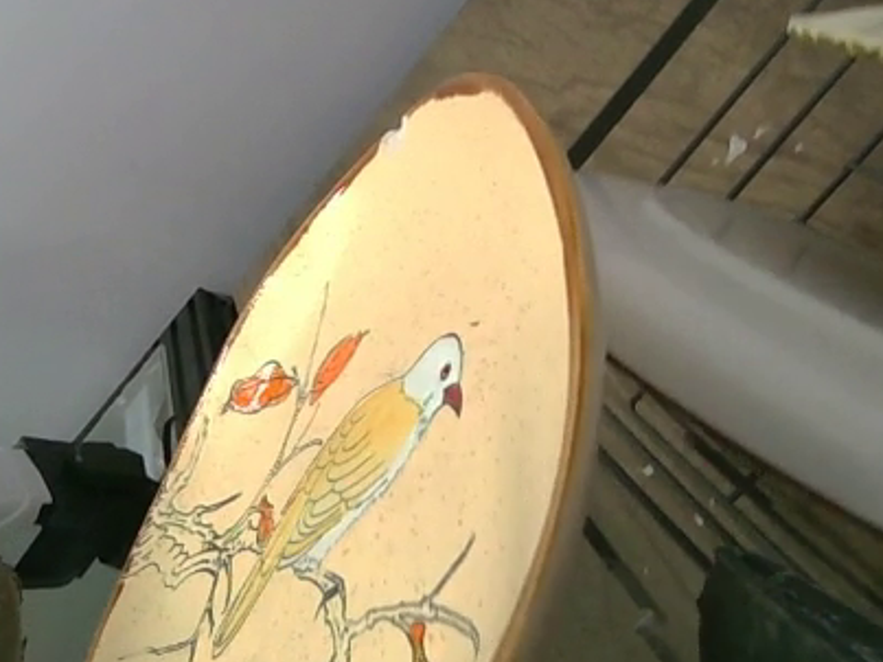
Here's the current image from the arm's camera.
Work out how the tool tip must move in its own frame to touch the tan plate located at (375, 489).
Right: 0.003 m, down: 0.026 m, forward: 0.052 m.

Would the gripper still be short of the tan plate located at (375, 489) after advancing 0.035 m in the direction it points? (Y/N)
Y.

